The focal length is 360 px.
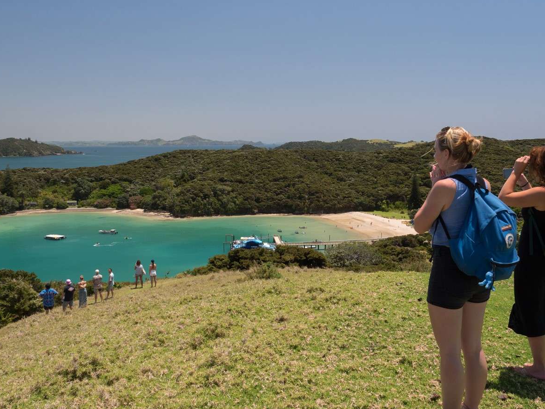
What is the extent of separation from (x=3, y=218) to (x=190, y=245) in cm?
3388

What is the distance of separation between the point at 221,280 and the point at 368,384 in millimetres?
8942

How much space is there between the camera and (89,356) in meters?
5.34

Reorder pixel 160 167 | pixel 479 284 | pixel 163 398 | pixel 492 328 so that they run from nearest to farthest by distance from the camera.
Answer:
pixel 479 284 → pixel 163 398 → pixel 492 328 → pixel 160 167

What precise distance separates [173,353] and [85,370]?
1.13m

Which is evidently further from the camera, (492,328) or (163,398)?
(492,328)

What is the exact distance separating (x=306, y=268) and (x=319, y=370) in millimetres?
10827

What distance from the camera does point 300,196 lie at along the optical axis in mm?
58240

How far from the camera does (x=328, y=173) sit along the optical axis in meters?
69.3

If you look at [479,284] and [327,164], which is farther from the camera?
[327,164]

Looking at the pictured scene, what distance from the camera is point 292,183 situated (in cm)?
6191

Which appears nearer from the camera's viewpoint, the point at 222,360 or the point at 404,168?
the point at 222,360

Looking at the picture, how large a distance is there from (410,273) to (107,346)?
7962mm

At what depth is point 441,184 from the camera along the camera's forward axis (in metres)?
2.34

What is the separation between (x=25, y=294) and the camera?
13422 millimetres

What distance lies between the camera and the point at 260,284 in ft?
29.2

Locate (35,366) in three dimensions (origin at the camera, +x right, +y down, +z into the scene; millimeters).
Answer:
(-3594, 2460, 5579)

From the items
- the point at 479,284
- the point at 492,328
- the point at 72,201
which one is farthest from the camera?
the point at 72,201

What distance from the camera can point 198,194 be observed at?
56745 mm

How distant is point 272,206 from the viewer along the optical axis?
57.1 m

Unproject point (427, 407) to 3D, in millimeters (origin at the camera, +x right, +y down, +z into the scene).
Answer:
(1437, 1880, 3367)

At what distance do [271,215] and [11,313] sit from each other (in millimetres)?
43842

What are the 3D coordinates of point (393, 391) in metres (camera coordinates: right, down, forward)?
(1.24, 1.91, 3.72)
